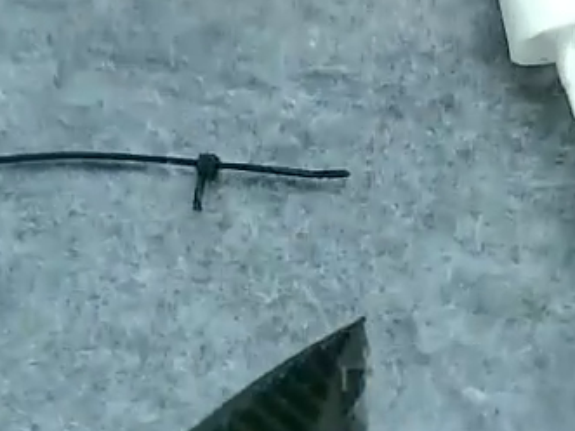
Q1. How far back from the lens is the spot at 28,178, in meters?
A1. 0.211 m

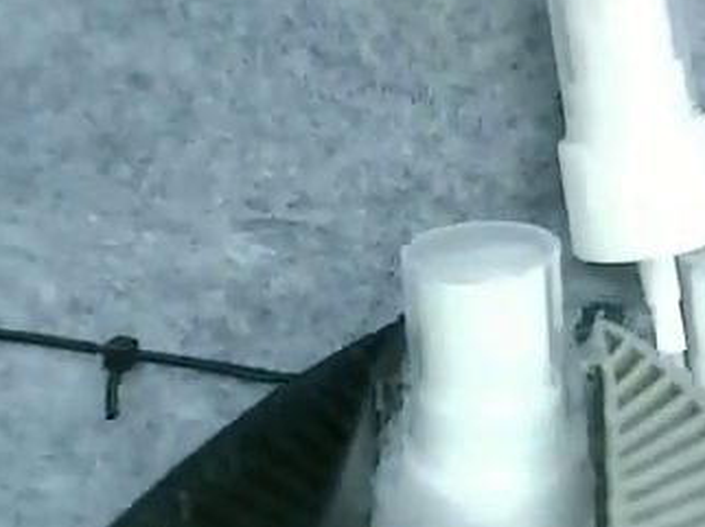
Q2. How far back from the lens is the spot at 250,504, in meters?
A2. 0.104 m

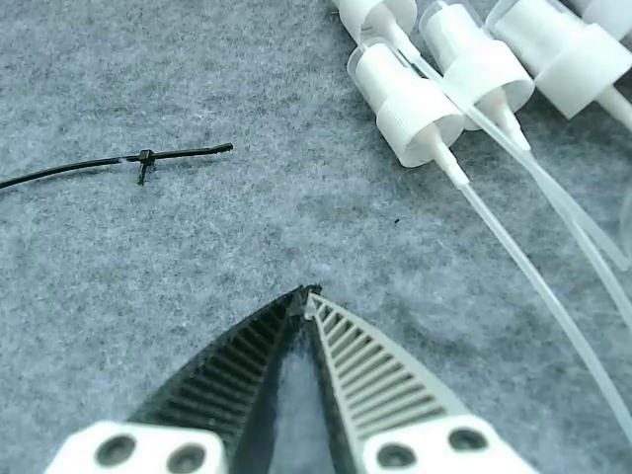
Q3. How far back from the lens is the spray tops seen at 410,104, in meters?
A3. 0.137 m

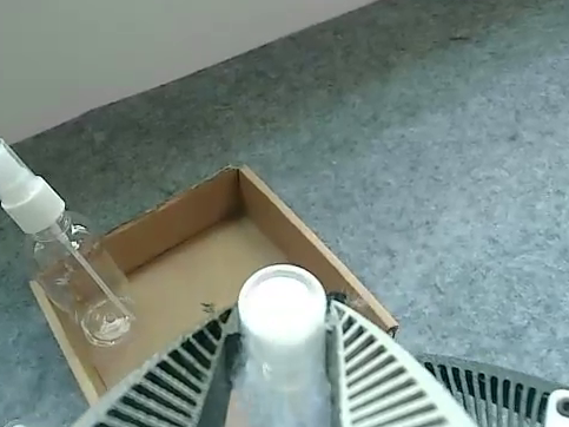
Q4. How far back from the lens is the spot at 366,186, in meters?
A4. 0.383 m

